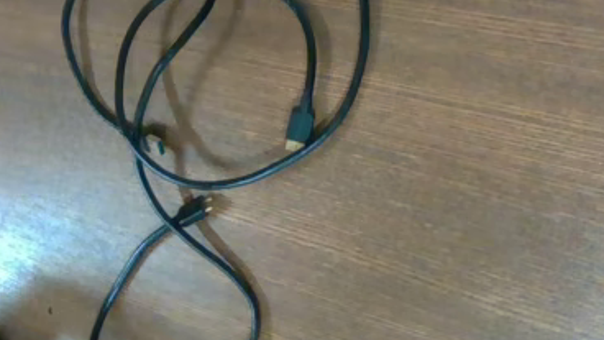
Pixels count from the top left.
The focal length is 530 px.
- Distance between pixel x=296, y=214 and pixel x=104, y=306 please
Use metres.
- 0.159 m
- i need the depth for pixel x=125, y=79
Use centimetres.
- 39.2 cm from the camera.
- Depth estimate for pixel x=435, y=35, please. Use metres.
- It's 0.322 m away.
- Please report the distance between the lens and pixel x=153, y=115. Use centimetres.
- The camera is 38.1 cm from pixel x=153, y=115.
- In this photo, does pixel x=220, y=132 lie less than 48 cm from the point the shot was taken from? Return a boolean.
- True
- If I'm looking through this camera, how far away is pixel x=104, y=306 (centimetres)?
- Estimated at 37.8 cm.
